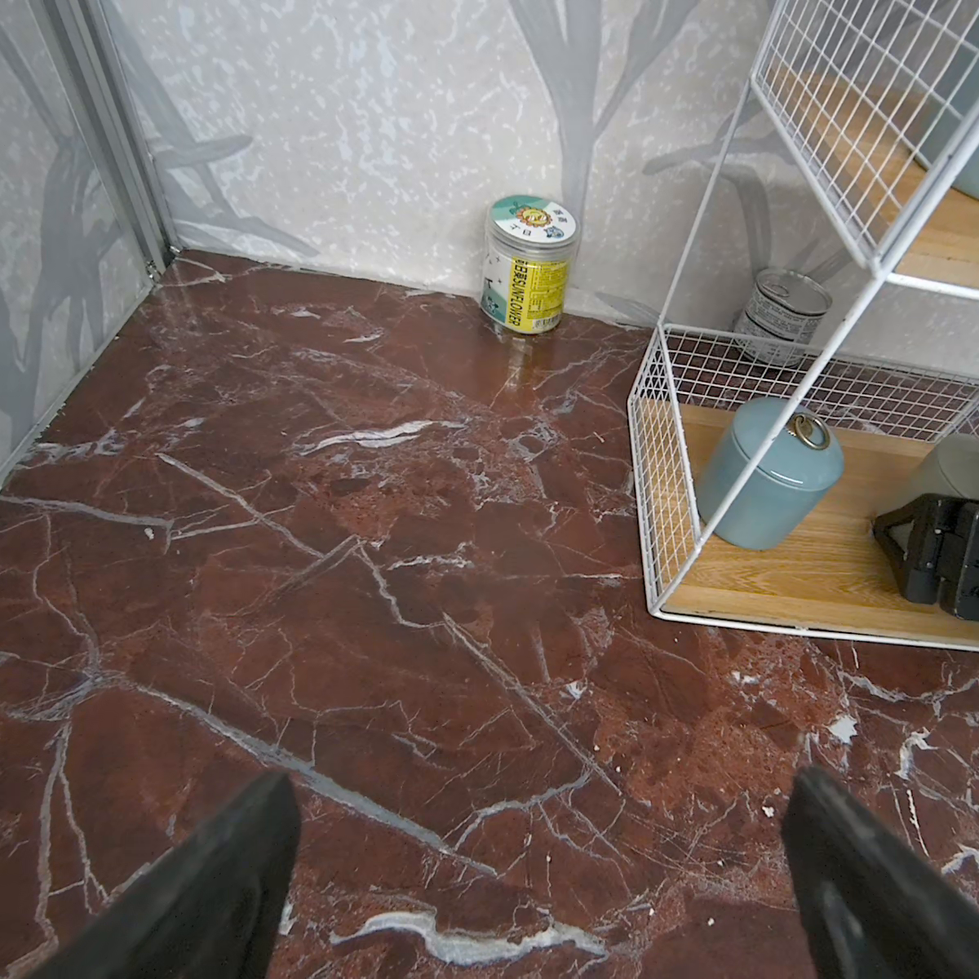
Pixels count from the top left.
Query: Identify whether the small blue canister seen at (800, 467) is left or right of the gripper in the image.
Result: right
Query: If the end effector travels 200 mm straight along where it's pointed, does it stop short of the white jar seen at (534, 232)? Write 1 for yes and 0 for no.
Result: 1
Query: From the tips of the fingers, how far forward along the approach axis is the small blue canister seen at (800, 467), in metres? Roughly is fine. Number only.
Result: 0.25
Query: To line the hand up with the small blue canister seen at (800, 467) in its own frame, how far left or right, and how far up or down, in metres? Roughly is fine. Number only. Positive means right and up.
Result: 0.16, -0.06
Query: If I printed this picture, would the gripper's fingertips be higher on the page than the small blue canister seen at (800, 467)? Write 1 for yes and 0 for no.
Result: 0
